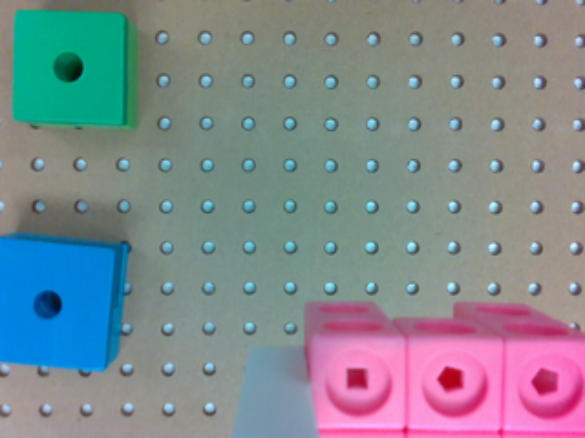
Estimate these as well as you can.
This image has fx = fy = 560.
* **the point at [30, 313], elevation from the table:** 3 cm
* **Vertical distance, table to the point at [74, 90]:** 3 cm
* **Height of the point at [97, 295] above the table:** 3 cm
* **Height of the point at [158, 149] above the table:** 0 cm
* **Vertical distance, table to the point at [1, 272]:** 3 cm
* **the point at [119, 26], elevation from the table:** 3 cm
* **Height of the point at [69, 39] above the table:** 3 cm
